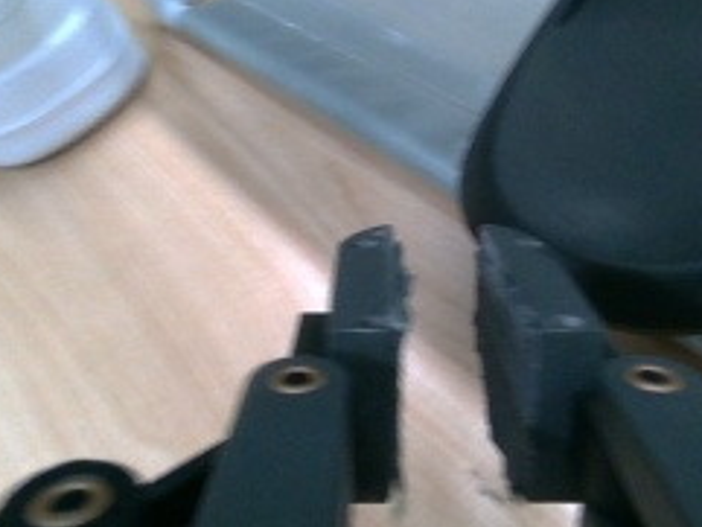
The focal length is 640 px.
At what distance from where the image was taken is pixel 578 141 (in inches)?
5.47

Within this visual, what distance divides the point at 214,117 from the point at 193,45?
51 millimetres

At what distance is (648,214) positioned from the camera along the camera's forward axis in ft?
0.407

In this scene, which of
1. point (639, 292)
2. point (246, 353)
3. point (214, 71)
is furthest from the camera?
point (214, 71)

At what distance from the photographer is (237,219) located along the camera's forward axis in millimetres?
210

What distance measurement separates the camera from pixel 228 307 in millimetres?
192

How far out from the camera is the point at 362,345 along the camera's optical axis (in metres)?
0.076

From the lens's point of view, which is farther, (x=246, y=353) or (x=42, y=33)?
(x=42, y=33)

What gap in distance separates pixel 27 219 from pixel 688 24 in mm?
229

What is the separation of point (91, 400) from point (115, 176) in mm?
89

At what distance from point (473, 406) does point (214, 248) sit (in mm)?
99

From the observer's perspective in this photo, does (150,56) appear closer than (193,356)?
No

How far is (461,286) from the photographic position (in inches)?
6.71

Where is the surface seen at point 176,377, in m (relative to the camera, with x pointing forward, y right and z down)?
(0.185, -0.050, 0.032)

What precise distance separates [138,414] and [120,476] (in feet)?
0.414

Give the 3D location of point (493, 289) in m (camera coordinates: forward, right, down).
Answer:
(0.089, 0.020, 0.004)

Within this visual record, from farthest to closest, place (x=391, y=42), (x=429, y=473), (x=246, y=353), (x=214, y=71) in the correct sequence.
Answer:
(x=214, y=71) → (x=391, y=42) → (x=246, y=353) → (x=429, y=473)

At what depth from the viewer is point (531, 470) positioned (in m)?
0.078

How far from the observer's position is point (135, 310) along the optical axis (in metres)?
0.203

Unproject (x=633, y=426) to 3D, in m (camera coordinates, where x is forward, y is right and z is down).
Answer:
(0.062, 0.028, 0.016)

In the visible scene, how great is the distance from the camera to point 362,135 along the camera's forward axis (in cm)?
20.5

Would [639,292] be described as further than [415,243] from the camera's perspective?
No

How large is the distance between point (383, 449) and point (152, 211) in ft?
0.553
